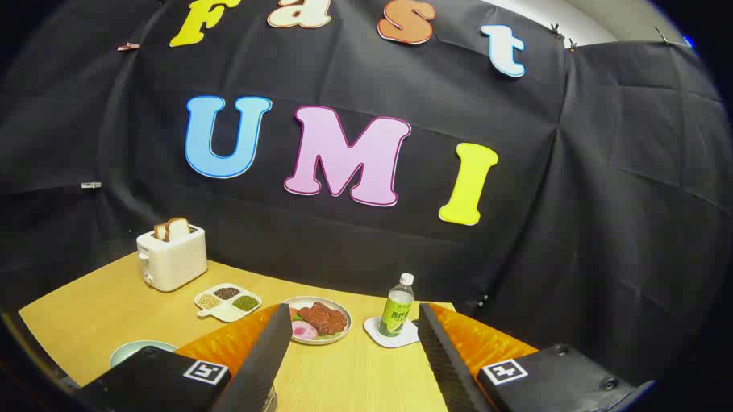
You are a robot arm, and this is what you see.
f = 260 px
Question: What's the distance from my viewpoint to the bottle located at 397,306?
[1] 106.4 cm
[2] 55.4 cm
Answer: [2]

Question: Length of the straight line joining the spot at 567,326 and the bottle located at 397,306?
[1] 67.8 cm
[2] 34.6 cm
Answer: [1]

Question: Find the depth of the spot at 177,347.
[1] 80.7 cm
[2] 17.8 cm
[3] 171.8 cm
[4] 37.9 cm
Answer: [4]

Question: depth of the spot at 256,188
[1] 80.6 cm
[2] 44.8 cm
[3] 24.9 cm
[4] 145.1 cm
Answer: [1]

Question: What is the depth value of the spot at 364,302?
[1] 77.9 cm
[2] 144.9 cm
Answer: [1]

